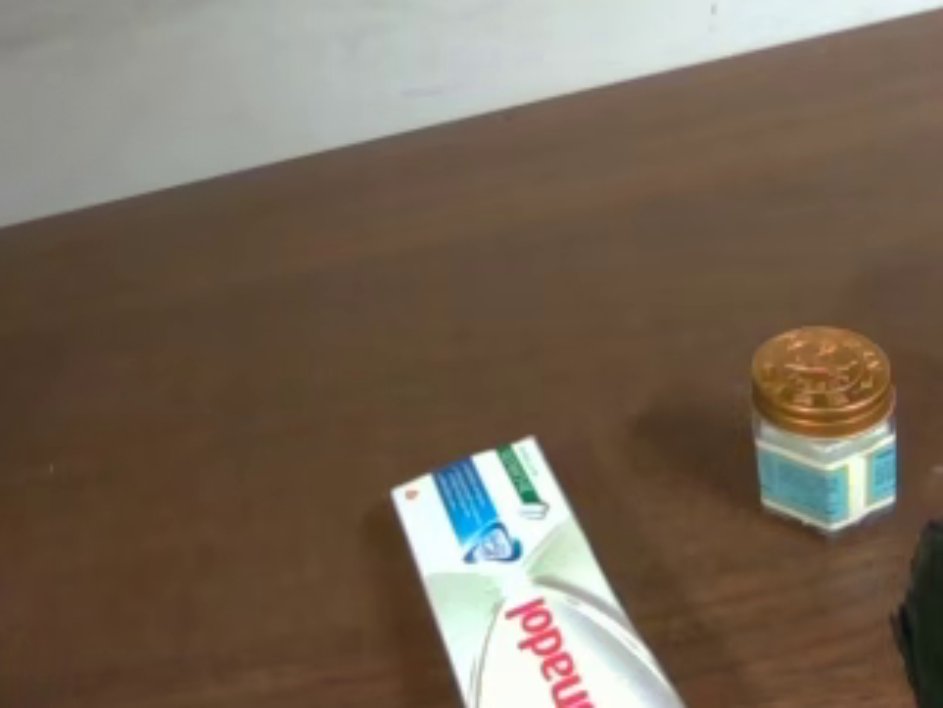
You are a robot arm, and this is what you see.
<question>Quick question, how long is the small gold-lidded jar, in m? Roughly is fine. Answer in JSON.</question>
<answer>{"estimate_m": 0.06}</answer>
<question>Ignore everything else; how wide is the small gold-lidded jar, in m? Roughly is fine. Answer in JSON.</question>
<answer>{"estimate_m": 0.04}</answer>
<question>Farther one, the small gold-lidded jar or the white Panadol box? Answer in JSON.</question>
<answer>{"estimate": "small gold-lidded jar"}</answer>
